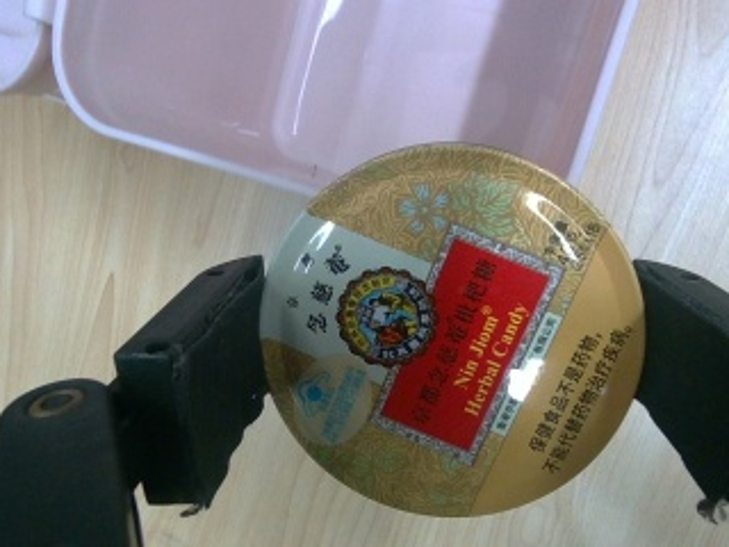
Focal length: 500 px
Prompt: which of the spot at 374,420 and the spot at 140,142 does the camera see from farther away
Response: spot at 140,142

Prompt: If you stretched a string from the spot at 705,390 straight to the round gold candy tin located at 452,331, how long would it be, in cm? Number only.
Response: 4

Prompt: the depth at the round gold candy tin located at 452,331, in cm? Number only.
Response: 9

Prompt: I'd like the distance from the camera to the spot at 171,466. Measure in cm. Number only.
Response: 7

